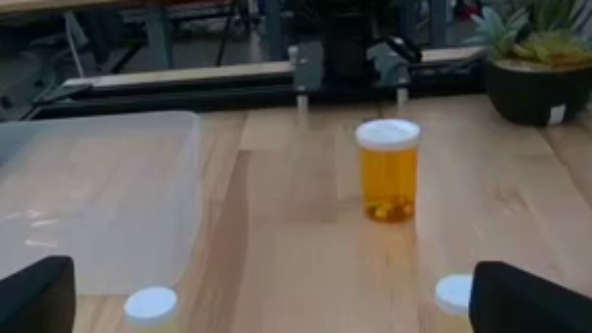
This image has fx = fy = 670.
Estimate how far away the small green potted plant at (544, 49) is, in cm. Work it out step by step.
True span ≈ 11.7 cm
Edges: (522, 1), (574, 115)
Apparent span = √((574 − 522)² + (115 − 1)²) = 125 px
Depth = focal length × true span / apparent span = 670 × 11.7 / 125 = 62.7 cm
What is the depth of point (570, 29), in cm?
60.6
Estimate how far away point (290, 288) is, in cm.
43.1
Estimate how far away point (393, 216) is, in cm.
49.2
